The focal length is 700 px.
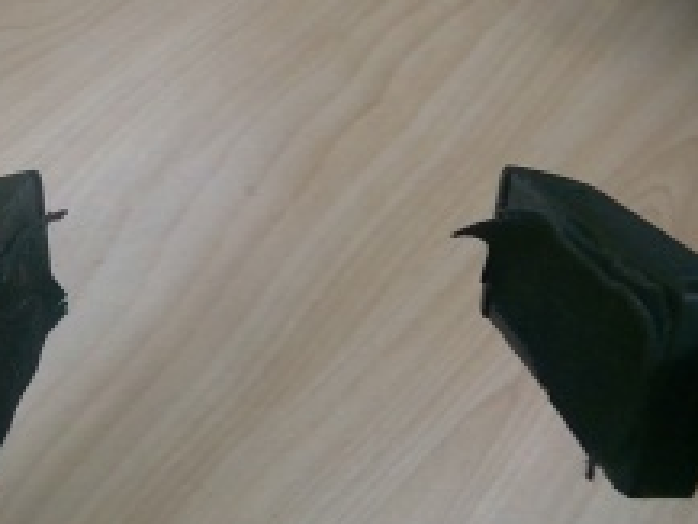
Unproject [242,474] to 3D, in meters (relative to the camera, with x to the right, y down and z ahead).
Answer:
(-0.032, 0.064, 0.210)

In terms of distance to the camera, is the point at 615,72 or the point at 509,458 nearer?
the point at 509,458

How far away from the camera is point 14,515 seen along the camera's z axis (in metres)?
0.184

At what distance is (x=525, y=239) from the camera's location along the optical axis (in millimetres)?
101

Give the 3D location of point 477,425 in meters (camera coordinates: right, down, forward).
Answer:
(0.040, 0.053, 0.240)

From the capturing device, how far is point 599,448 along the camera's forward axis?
0.293ft

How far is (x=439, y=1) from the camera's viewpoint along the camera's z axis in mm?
338

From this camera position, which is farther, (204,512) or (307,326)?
(307,326)

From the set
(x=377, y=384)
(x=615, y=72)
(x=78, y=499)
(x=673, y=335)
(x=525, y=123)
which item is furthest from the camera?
(x=615, y=72)

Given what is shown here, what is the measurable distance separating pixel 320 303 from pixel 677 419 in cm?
16.8

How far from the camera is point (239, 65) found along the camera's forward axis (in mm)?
282

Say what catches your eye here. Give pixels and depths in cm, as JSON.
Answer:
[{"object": "table", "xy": [236, 56], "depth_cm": 28.4}]

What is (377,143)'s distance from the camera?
0.286 metres

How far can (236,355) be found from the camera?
0.226m

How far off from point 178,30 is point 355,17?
0.082 metres

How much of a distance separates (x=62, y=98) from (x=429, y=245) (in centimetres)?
15.0

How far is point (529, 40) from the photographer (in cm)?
34.2
